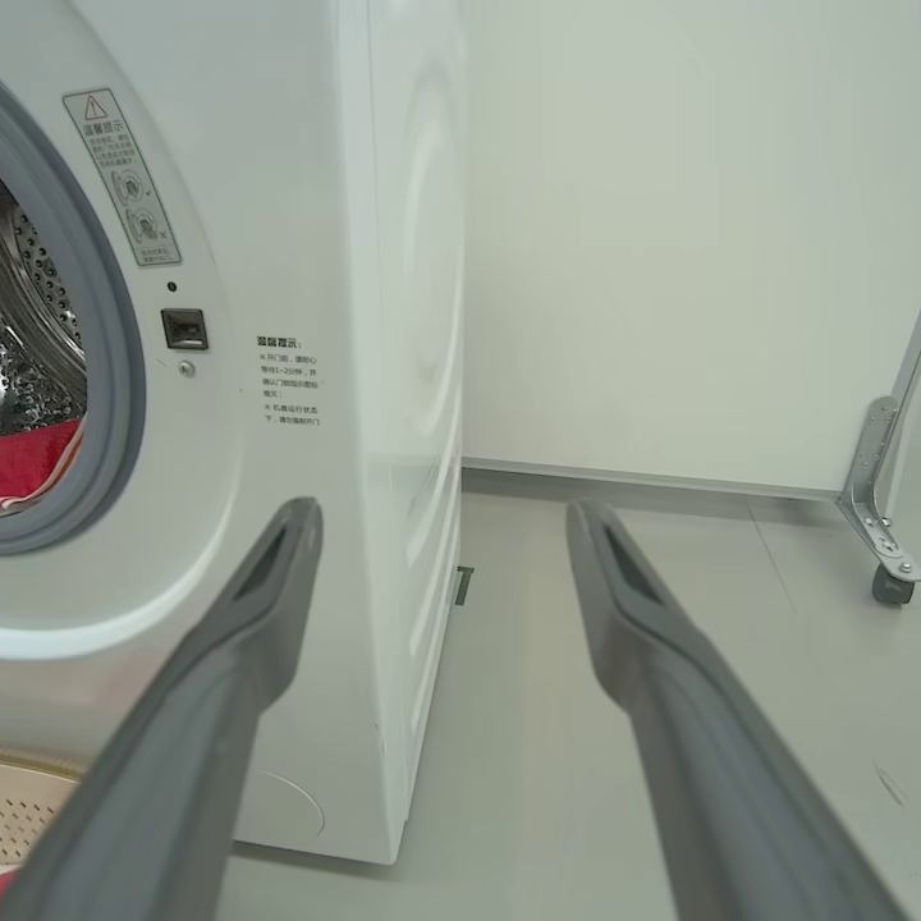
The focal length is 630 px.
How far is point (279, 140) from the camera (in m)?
0.25
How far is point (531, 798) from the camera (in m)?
0.58
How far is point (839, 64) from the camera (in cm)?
66.9
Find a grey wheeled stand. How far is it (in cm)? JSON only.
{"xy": [899, 573], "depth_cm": 78.9}
